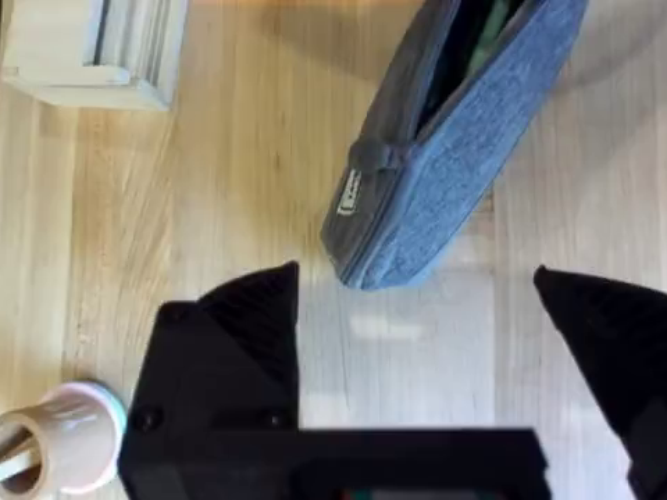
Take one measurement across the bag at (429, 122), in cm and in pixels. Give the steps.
Actual span: about 8.7 cm
Edges: (377, 93), (504, 163)
Span in pixels = sqrt((504 - 377)^2 + (163 - 93)^2) = 145 px
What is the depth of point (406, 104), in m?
0.250
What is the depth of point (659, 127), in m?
0.305
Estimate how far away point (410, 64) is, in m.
0.258
